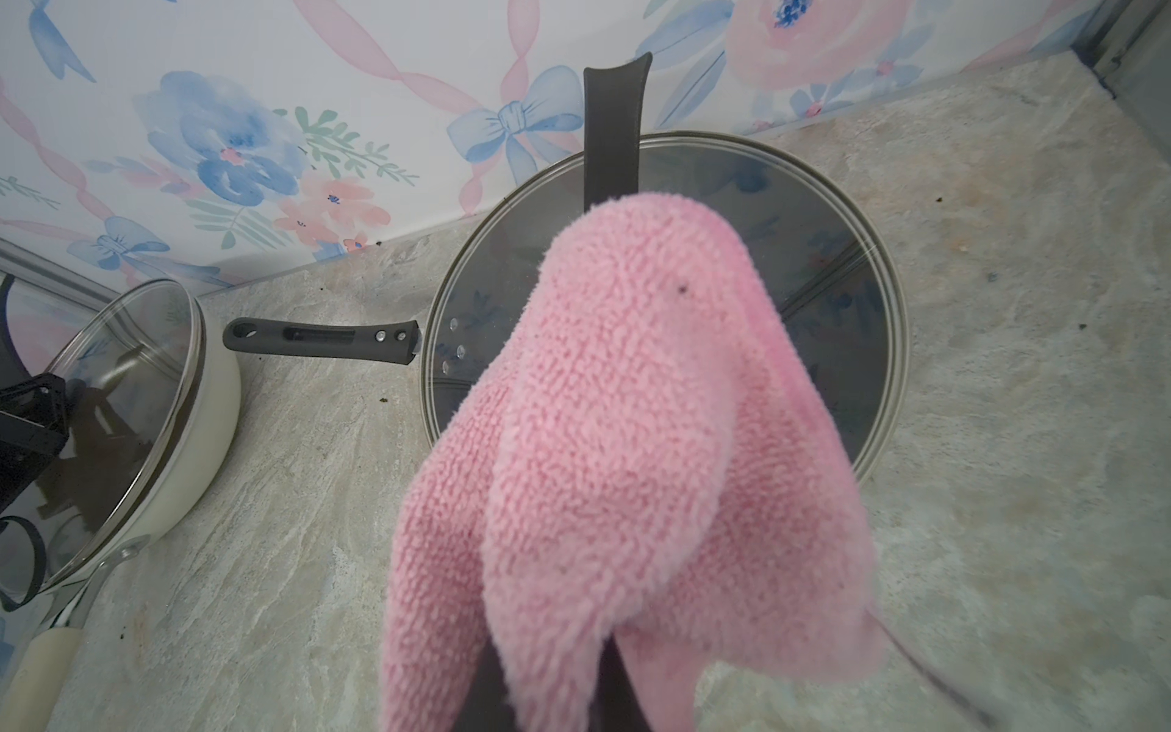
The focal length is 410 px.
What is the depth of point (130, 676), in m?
0.398
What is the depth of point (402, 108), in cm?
40.6
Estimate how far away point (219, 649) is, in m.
0.379
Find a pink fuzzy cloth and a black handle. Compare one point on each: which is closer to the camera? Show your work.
Pink fuzzy cloth: pixel (632, 496), depth ~ 7.0 cm
Black handle: pixel (388, 341), depth ~ 33.8 cm
Comparison: 7.0 < 33.8
Closer: pink fuzzy cloth
